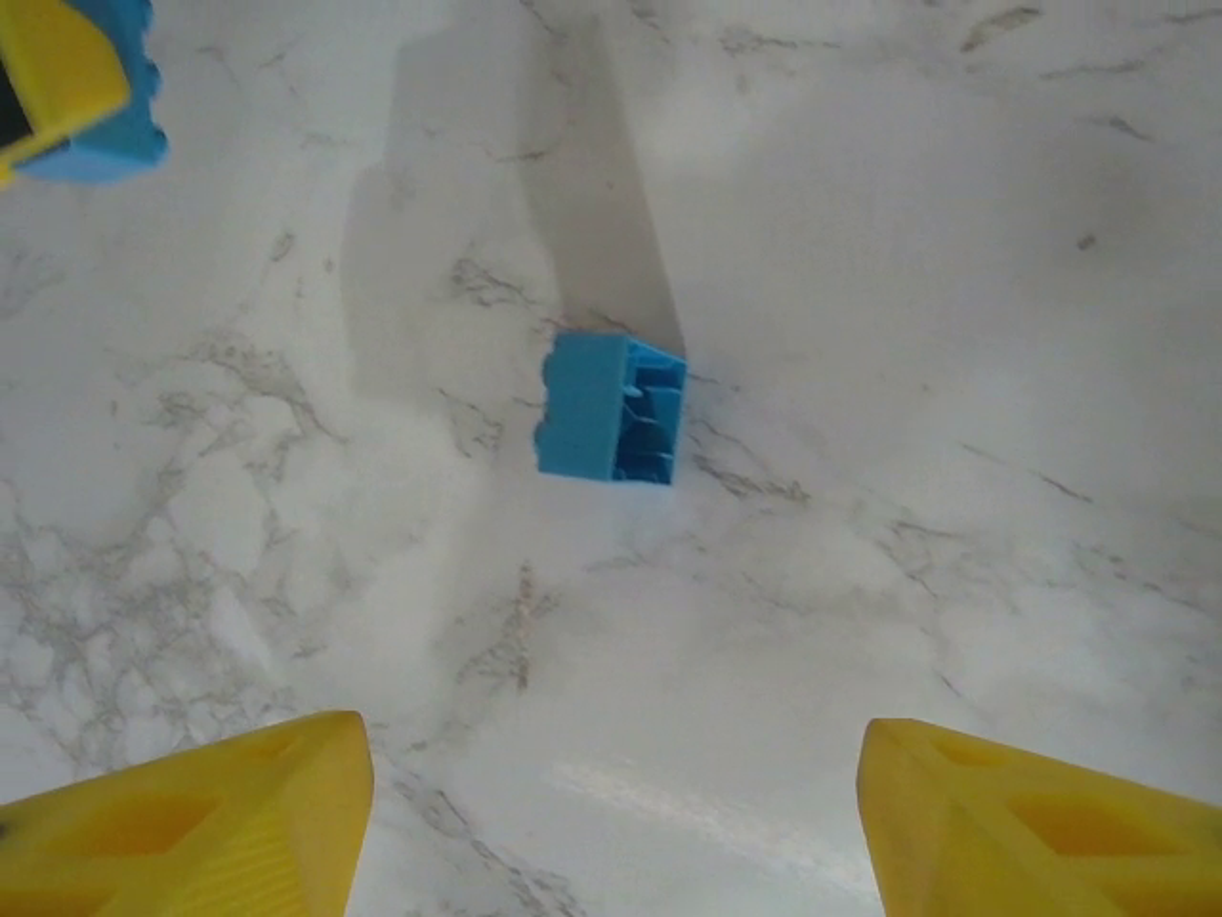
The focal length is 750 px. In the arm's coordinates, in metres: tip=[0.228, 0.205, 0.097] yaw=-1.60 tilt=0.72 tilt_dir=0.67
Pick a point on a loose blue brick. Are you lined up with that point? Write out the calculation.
Loose blue brick: at (611, 409)
Where the gripper would land, going straight down: (807, 660)
Error right in the picture ≈ -0.031 m
Error up in the picture ≈ 0.054 m
Picture right, in the arm's axes = (cos(yaw), sin(yaw)) = (cos(-1.60), sin(-1.60)) = (-0.029, -1.000)
Picture up, in the arm's axes = (-sin(yaw), cos(yaw)) = (1.000, -0.029)
Move = error right · picture right + error up · picture up = -0.031 · (-0.029, -1.000) + 0.054 · (1.000, -0.029) = (0.055, 0.029) m
Goal = tip + move = (0.228, 0.205) + (0.055, 0.029) = (0.283, 0.234) m
Distance to move = √(0.055² + 0.029²) = 0.062 m
Lined up (within 0.02 m)? 0.062 ≥ 0.02, so no
